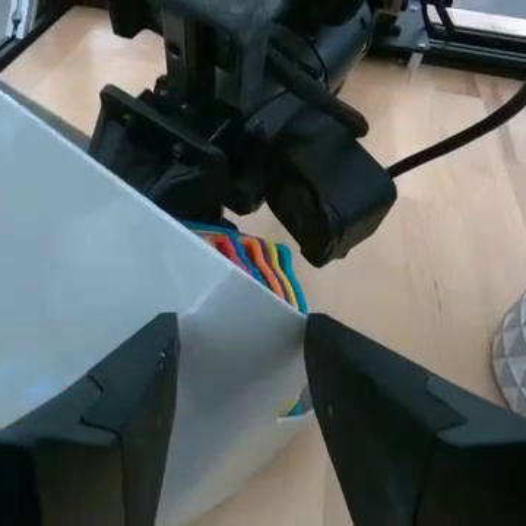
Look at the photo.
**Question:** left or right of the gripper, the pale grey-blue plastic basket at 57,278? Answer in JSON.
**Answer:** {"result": "left"}

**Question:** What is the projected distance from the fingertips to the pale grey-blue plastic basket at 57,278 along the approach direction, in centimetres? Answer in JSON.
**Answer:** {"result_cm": 2.8}

